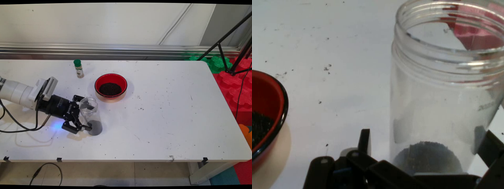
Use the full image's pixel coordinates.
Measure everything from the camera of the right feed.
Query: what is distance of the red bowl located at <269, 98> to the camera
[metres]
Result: Depth: 0.281 metres.
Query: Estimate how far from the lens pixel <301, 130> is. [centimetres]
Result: About 29.5 centimetres.
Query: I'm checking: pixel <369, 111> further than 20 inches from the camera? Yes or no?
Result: No
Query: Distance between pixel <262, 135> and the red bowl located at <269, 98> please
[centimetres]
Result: Straight line: 4.9 centimetres.
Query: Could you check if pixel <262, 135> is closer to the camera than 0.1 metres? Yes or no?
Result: No
